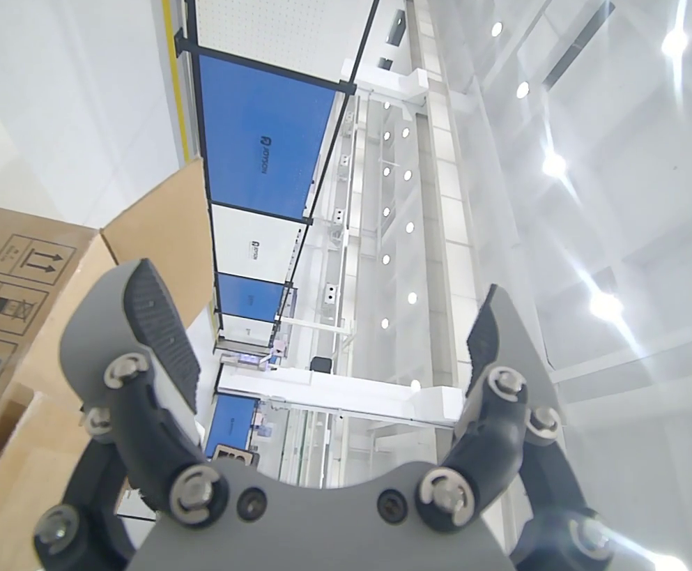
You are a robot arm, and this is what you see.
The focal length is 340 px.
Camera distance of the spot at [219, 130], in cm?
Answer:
244.9cm
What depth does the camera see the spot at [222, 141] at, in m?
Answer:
2.536m
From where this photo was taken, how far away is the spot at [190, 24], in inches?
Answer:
72.0in
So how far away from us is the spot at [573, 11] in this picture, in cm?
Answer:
421.6cm
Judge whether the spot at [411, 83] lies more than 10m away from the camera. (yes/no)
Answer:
no
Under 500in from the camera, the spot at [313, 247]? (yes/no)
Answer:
yes
